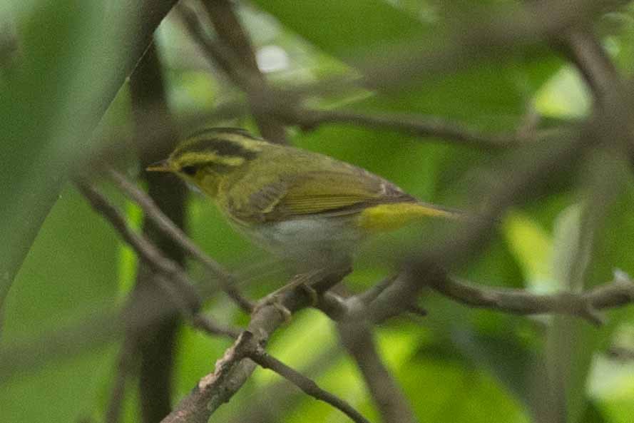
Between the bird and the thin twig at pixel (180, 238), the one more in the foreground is the thin twig.
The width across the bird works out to 37 mm.
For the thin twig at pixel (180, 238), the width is 3 mm.
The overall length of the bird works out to 108 mm.
